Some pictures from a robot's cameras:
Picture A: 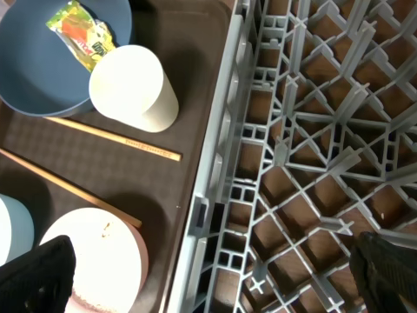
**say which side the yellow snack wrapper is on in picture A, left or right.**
left

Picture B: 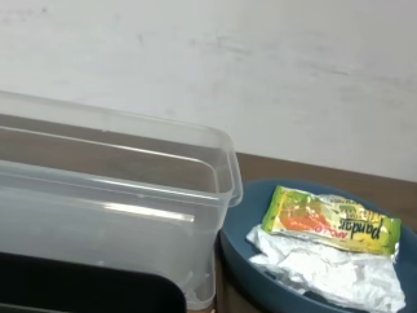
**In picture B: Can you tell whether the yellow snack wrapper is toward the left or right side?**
right

